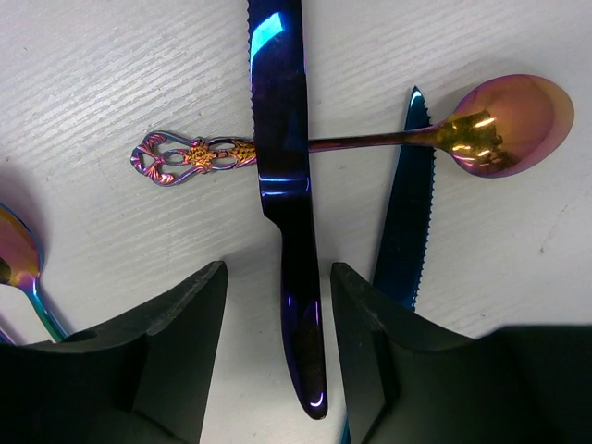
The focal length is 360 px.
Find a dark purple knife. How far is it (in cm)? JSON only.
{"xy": [278, 74], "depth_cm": 11.9}
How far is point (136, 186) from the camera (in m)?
0.138
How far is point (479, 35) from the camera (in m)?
0.123
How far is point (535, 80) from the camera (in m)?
0.119
